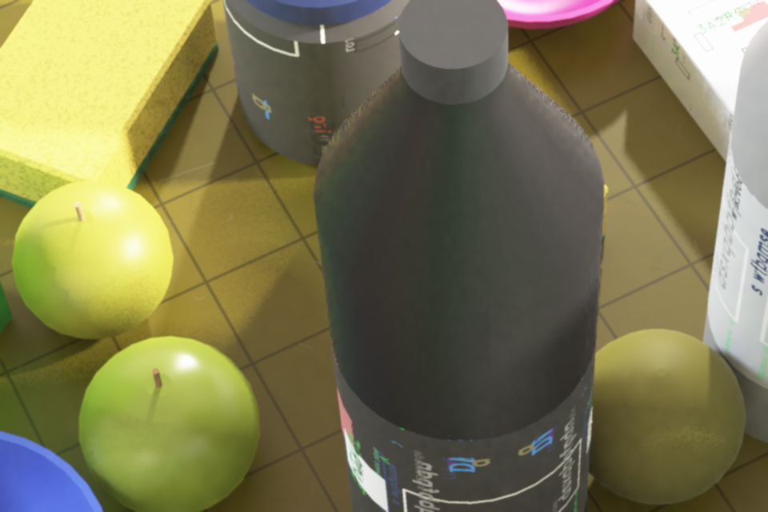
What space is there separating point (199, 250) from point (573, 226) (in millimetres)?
321

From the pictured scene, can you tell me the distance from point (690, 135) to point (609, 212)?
2.10 inches

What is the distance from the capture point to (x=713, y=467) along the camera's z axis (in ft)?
2.81

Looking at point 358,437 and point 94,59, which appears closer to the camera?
point 358,437

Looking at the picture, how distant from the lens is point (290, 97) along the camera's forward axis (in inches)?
37.27

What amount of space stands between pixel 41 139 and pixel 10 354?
9.0 cm

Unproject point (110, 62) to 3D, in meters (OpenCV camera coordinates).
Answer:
(-0.116, -0.082, 0.979)

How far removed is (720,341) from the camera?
88.1cm

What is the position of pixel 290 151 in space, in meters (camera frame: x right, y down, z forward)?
(-0.040, -0.044, 0.981)

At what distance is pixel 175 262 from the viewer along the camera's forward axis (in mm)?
967

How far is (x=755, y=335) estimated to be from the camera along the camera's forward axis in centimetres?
85.1

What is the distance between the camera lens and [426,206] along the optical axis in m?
0.66

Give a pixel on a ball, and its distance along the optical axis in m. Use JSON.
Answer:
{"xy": [663, 417], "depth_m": 0.844}

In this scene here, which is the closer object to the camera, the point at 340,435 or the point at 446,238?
the point at 446,238

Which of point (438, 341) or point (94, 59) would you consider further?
point (94, 59)

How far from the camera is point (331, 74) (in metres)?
0.93

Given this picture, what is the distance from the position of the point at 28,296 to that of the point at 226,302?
0.279 feet

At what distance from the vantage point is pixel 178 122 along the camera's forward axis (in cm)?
100.7
